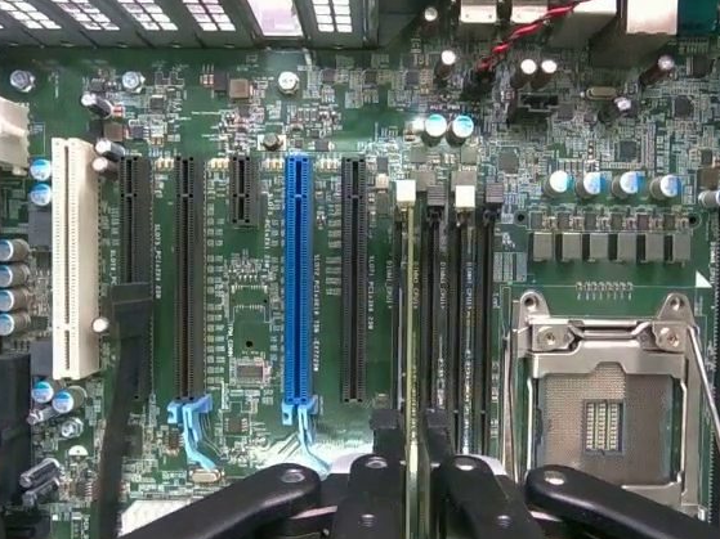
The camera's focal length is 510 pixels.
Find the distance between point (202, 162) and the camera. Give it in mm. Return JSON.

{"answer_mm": 193}

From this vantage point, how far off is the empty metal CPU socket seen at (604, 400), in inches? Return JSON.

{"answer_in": 7.4}

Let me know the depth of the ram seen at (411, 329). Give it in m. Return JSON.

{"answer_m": 0.184}

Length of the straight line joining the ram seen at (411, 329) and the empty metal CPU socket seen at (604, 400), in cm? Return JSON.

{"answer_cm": 7.9}

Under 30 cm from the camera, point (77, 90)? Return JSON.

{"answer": true}

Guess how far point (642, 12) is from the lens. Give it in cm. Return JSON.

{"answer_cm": 16.0}

